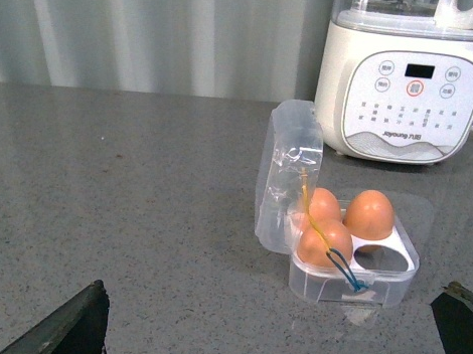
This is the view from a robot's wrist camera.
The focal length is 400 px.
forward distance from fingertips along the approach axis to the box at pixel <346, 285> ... 15.9 cm
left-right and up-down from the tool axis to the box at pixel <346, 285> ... Right: 7.6 cm, down: 13.1 cm
